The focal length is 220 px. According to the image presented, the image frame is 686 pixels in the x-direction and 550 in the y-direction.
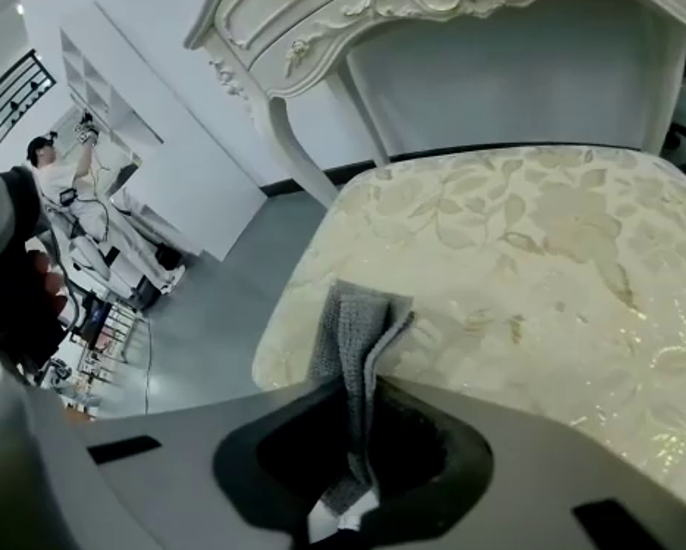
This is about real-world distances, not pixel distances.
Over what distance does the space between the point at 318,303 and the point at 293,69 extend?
1.236 feet

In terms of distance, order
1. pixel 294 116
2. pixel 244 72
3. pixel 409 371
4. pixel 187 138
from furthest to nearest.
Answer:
pixel 187 138
pixel 294 116
pixel 244 72
pixel 409 371

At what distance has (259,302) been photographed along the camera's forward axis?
40.41 inches

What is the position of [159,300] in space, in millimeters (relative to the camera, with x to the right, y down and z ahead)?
(-1779, 257, 1849)

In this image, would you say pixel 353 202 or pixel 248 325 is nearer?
pixel 353 202

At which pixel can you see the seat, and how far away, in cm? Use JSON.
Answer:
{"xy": [544, 271], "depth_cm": 8.5}

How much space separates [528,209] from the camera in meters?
0.104

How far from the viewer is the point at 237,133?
1086 millimetres

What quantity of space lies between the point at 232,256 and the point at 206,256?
464 mm

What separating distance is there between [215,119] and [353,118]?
0.936m

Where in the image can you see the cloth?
[356, 336]

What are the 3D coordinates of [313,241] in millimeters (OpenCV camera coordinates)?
(-27, -30, 201)

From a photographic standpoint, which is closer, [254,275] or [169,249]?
[254,275]

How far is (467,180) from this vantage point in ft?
0.461

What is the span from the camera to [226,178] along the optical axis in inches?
51.87

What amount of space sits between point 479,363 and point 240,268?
1352 millimetres

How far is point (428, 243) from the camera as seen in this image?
13.2cm

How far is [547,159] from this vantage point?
11.1 centimetres

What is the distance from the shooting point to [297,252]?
3.442ft
